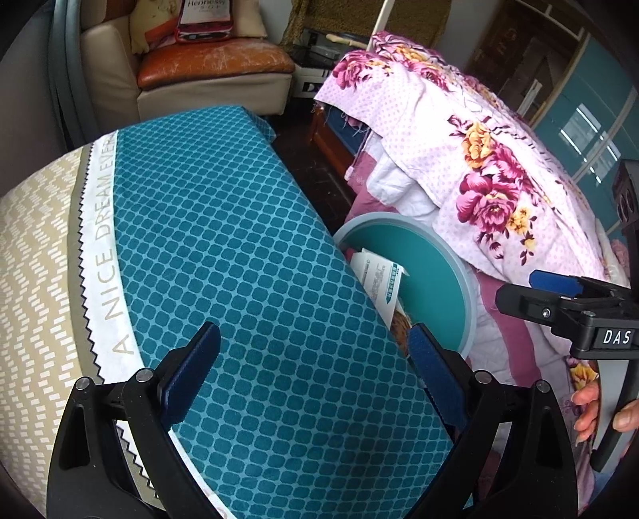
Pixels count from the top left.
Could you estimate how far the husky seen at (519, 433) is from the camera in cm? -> I can't spot any husky.
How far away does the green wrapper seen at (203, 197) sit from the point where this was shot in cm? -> This photo doesn't show any green wrapper.
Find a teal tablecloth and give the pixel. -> (248, 256)
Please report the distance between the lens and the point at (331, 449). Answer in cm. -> Roughly 13.2 cm
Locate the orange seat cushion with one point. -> (216, 64)
